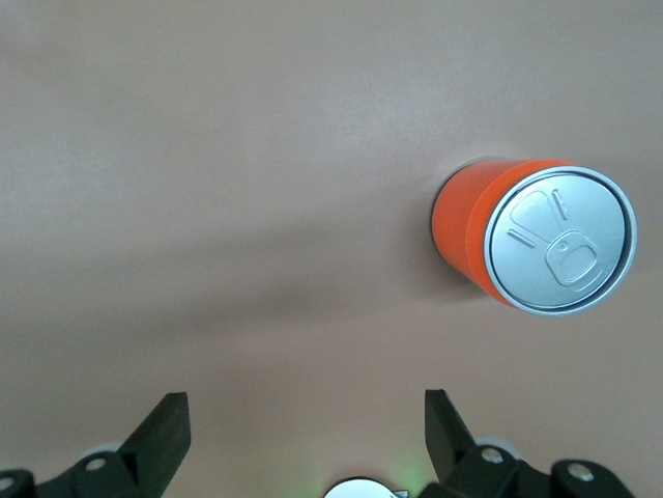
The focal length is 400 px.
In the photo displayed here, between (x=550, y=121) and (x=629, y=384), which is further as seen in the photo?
(x=629, y=384)

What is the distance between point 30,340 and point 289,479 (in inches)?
20.05

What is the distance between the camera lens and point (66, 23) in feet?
1.860

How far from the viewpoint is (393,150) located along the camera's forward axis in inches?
23.77

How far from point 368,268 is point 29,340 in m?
0.583

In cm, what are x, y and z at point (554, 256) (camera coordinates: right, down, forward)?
(23.9, 0.7, 43.2)

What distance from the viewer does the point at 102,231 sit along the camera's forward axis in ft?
2.071

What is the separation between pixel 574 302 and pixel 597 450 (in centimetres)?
44.6

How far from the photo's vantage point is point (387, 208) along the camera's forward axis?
0.622 m

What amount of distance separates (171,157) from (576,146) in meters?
0.613

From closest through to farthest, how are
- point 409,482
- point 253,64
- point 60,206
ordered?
1. point 253,64
2. point 60,206
3. point 409,482

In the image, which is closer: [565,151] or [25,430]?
[565,151]

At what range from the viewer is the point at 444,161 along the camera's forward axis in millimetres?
607

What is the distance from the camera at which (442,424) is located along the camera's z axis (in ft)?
0.415

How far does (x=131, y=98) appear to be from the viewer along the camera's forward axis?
1.931 ft

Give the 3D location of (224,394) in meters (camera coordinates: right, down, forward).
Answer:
(-0.190, 0.249, 0.690)

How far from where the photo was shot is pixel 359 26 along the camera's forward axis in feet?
1.861
